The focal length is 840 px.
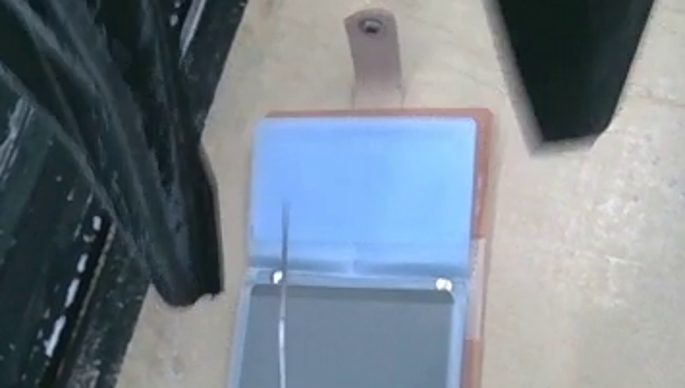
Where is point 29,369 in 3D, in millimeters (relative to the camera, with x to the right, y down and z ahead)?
(-146, 82, 377)

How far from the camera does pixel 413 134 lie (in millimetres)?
356

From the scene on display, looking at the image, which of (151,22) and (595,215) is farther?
(595,215)

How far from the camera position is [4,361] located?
0.38 meters

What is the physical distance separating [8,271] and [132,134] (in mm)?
326

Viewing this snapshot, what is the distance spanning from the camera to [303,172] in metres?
0.37

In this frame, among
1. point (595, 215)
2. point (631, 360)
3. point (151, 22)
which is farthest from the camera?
point (595, 215)

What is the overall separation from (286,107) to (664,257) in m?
0.18

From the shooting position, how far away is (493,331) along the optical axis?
1.123 ft

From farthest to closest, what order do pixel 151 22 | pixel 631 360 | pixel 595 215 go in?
pixel 595 215 > pixel 631 360 > pixel 151 22

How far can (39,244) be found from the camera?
1.309 feet

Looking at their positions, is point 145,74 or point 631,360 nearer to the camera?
point 145,74

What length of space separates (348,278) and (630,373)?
119mm

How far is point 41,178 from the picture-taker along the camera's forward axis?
411 millimetres

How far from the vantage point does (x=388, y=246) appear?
1.163 ft

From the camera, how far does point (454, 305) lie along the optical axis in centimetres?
33.8

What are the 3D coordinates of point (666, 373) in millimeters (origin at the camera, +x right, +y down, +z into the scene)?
(124, 69, 322)

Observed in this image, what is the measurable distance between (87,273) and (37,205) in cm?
4.6

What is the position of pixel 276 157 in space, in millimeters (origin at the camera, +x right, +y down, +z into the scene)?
(-29, -15, 370)

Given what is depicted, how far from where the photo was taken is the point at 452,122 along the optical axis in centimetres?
35.3

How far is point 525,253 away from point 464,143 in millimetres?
52

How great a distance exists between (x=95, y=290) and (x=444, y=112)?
0.593ft
